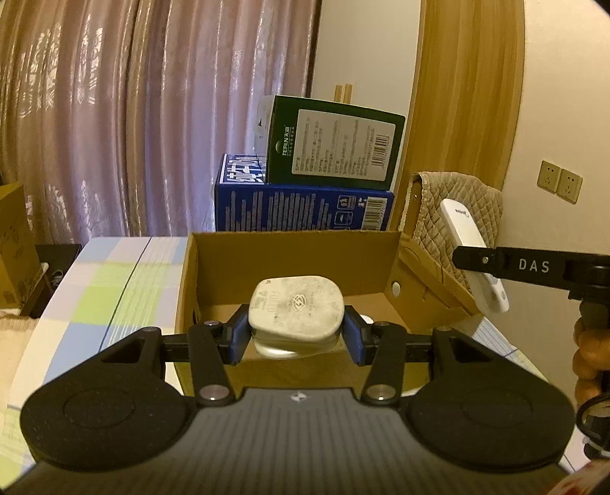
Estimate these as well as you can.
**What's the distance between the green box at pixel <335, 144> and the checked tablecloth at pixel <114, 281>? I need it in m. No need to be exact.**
About 0.44 metres.

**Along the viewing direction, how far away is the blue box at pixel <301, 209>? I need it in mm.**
About 424 millimetres.

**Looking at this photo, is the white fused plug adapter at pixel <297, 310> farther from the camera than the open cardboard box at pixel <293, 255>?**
No.

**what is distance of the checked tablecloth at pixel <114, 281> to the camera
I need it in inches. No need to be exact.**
About 17 inches.

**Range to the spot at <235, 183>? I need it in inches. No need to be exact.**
About 15 inches.

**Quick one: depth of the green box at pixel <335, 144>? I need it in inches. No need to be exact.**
About 15 inches.

